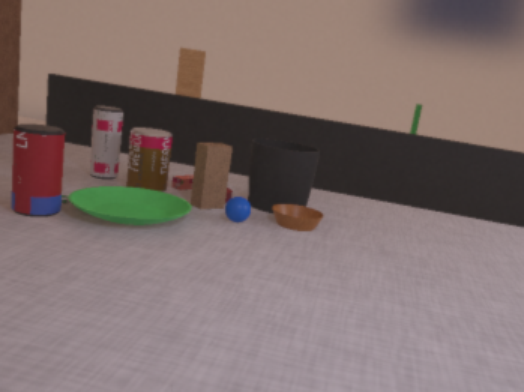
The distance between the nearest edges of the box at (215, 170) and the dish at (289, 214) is 9.0cm.
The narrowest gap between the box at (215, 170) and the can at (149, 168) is 7.6cm.
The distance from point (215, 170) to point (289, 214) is 15.0cm.
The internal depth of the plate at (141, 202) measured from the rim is 1.9cm.
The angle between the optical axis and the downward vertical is 77°.
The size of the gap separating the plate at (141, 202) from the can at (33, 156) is 0.9cm.
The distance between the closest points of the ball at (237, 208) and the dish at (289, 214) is 4.0cm.
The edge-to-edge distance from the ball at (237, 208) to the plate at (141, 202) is 5.6cm.
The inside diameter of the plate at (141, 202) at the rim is 17.5cm.
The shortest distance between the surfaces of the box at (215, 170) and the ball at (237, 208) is 5.5cm.
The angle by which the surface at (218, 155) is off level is 89°.
